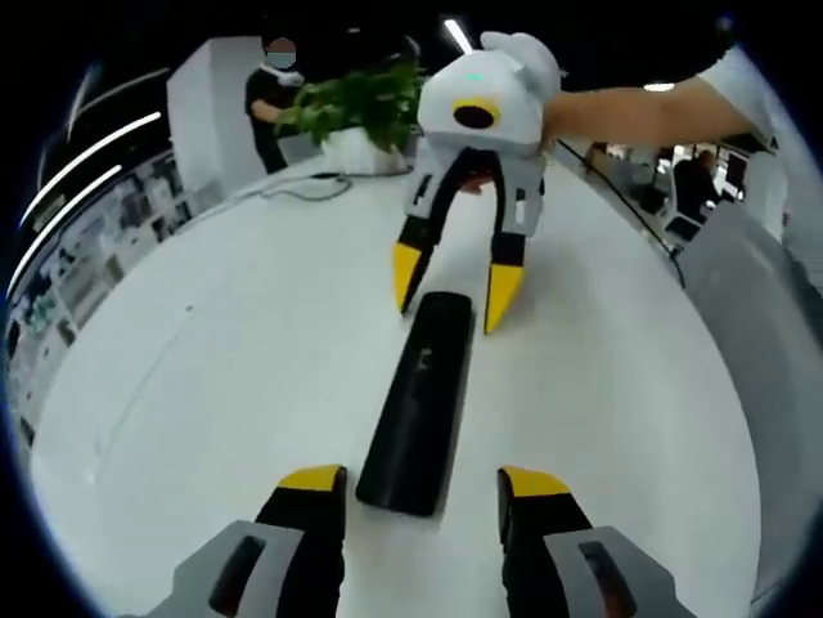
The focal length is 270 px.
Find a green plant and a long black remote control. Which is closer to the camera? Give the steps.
Green plant: pixel (376, 102), depth: about 38.8 cm
Long black remote control: pixel (406, 460), depth: about 12.0 cm
Comparison: 12.0 < 38.8
Closer: long black remote control
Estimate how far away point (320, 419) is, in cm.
14.8
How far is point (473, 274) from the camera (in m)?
0.246
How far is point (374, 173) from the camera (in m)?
0.547
